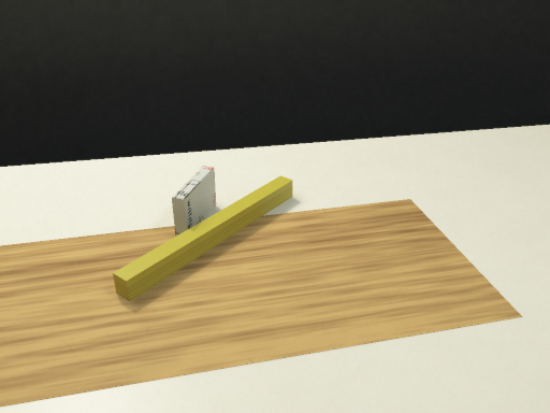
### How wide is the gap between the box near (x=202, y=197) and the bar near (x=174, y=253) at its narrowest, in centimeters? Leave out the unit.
1.1

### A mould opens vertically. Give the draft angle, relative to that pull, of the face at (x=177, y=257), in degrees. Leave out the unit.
1

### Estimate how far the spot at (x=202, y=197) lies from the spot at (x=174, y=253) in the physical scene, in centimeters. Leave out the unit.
8.9

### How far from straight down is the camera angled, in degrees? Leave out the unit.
60

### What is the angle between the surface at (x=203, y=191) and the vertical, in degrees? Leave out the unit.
0

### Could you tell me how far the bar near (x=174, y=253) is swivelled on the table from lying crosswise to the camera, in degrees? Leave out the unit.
53

